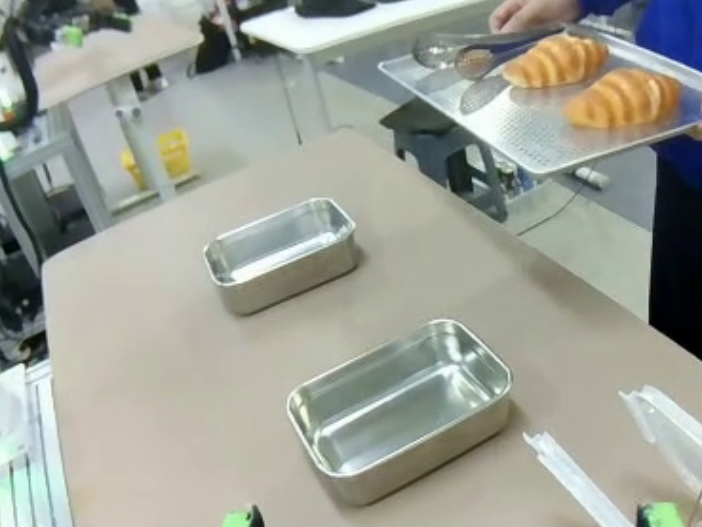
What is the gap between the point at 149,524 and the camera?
23.59 inches

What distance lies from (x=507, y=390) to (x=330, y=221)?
44.4 cm

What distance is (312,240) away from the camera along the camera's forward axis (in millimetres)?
952

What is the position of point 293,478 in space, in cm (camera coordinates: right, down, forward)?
(-5.4, 19.5, 60.7)

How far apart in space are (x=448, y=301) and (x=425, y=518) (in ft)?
0.947

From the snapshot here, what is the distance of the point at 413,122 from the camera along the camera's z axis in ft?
7.491

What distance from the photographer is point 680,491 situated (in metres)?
0.488

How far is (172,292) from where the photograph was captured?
930mm

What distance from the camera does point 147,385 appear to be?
0.772 meters

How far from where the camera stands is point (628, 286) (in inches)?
80.56

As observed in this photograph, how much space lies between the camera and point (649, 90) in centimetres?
60.7

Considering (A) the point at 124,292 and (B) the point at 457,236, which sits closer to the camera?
(B) the point at 457,236

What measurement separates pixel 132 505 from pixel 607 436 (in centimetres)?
45.1

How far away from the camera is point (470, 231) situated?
874 millimetres

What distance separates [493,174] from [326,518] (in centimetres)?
210.3

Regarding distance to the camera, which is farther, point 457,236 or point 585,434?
point 457,236

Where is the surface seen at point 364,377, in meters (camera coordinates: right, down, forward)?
(0.012, 0.107, 0.644)

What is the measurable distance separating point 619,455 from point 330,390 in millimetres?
268

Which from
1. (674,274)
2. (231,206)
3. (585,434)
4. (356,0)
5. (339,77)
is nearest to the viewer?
(585,434)

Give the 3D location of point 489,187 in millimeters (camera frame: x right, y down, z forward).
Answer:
(515, -287, 2536)

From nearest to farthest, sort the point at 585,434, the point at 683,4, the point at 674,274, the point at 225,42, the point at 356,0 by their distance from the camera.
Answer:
1. the point at 585,434
2. the point at 683,4
3. the point at 674,274
4. the point at 356,0
5. the point at 225,42

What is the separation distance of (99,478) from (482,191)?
6.881 ft

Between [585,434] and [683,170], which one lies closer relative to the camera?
[585,434]
